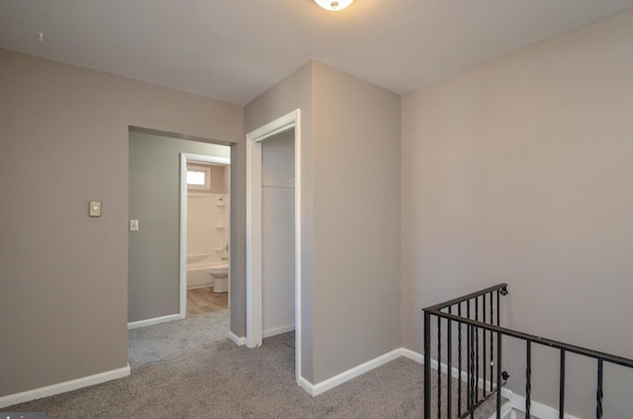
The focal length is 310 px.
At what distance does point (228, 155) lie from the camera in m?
4.20

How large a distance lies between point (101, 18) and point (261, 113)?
1.28 metres

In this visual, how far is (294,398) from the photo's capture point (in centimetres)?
207

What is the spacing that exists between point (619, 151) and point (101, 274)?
11.1 feet

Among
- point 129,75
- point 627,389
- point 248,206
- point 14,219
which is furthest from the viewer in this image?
point 248,206

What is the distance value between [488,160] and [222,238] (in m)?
5.06

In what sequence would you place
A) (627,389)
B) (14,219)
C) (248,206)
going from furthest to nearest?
(248,206) → (14,219) → (627,389)

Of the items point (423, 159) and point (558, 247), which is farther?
point (423, 159)

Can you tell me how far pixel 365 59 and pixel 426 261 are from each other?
166 cm

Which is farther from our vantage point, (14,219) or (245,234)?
(245,234)

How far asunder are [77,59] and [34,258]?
4.59 ft

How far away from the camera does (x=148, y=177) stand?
3.51m

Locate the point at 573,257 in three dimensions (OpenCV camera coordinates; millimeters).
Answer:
(1515, 285, 1848)

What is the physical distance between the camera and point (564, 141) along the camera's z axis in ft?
6.20

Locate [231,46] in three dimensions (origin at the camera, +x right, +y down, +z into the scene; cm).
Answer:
(-56, -107, 201)

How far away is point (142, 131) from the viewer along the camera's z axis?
2.59 meters

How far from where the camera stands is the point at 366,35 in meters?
1.92

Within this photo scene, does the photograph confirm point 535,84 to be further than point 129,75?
No

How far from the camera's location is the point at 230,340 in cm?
306

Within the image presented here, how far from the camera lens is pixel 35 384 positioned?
2.02m

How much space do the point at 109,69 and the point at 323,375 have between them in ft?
8.94

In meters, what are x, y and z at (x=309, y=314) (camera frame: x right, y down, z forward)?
(-0.05, 0.75, 2.18)

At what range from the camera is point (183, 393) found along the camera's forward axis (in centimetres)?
212
